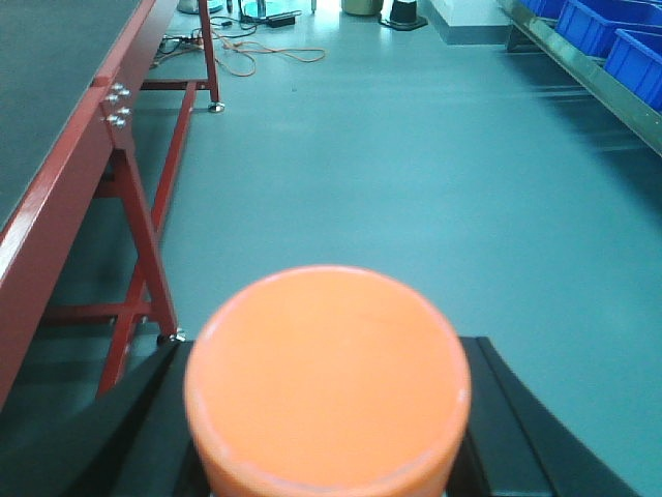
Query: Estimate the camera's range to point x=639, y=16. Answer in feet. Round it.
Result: 7 feet
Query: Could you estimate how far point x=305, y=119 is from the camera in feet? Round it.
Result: 7 feet
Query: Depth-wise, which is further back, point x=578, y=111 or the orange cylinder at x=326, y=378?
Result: Point x=578, y=111
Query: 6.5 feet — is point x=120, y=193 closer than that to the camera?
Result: Yes
